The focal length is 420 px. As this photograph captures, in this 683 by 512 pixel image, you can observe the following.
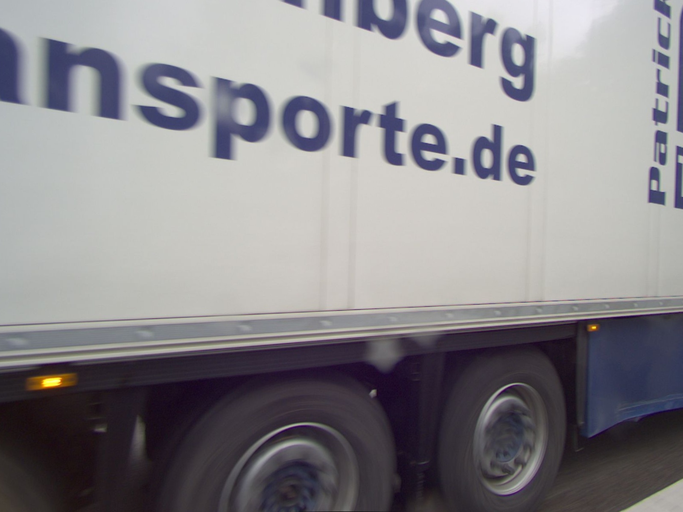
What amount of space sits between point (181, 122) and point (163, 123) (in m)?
0.06

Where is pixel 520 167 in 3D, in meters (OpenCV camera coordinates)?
(0.94, -0.45, 2.20)

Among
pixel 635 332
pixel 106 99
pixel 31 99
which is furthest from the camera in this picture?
pixel 635 332

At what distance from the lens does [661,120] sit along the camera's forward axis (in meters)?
2.86

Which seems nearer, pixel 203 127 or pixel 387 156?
pixel 203 127

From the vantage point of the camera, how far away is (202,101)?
125 cm

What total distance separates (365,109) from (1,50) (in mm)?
1162

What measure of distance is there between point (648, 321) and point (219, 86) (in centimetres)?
306

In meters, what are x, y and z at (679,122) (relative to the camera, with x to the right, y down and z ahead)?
(2.37, -0.90, 2.92)

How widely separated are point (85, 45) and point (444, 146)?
1416 mm

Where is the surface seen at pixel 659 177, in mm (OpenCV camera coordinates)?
(2194, -521, 2866)

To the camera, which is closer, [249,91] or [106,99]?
[106,99]

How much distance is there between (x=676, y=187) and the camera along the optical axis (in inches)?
119

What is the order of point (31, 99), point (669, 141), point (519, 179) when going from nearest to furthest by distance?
1. point (31, 99)
2. point (519, 179)
3. point (669, 141)

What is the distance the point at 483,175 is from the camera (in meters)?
2.06

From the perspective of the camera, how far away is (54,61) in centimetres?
124

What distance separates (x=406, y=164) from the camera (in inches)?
73.1

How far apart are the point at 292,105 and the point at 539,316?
1710 mm

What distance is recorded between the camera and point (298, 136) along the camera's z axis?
1.48 m

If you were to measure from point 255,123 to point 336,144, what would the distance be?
339 mm

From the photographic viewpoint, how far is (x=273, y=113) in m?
1.38

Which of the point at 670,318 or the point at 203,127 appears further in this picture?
the point at 670,318

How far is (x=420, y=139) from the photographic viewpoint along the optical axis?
6.21 feet
